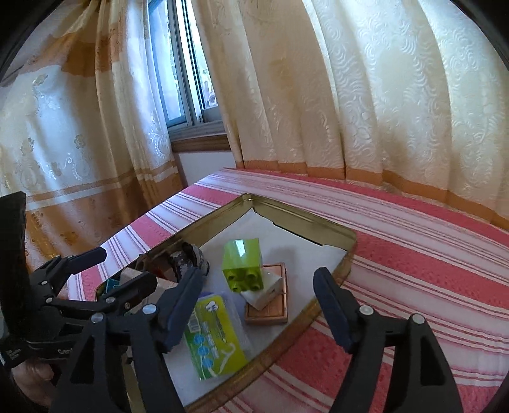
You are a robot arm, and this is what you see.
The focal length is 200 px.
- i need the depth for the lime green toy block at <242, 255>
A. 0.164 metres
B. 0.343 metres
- A
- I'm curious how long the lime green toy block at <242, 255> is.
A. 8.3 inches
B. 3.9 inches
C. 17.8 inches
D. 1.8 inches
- D
